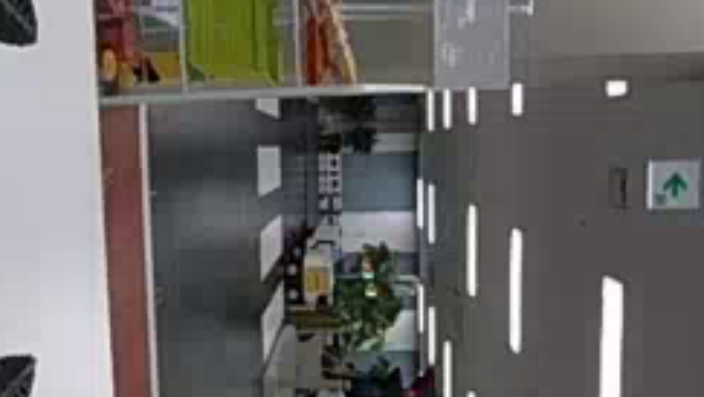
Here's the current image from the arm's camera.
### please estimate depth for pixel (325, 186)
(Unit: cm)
That's 893 centimeters.

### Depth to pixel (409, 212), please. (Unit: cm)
894 centimeters.

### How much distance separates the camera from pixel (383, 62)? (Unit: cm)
It's 214 centimeters away.

